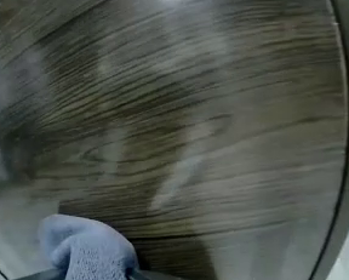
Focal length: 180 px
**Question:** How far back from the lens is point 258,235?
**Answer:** 108 millimetres

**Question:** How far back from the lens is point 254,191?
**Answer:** 101 millimetres

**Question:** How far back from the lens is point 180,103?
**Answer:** 91 millimetres

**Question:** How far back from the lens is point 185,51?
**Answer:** 87 millimetres

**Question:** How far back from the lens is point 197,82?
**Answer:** 90 millimetres

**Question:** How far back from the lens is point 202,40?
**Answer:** 85 millimetres

